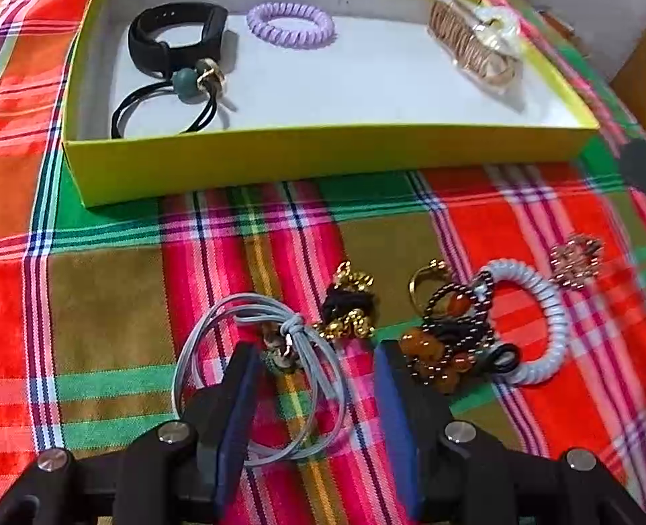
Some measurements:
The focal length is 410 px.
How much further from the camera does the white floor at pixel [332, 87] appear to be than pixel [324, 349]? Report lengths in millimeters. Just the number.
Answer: 70
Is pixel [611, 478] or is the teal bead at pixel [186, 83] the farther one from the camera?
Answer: teal bead at pixel [186, 83]
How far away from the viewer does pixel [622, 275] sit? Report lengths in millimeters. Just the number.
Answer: 195
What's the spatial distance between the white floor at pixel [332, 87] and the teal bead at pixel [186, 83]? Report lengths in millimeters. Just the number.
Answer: 76
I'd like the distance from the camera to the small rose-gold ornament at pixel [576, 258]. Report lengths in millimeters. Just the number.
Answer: 188
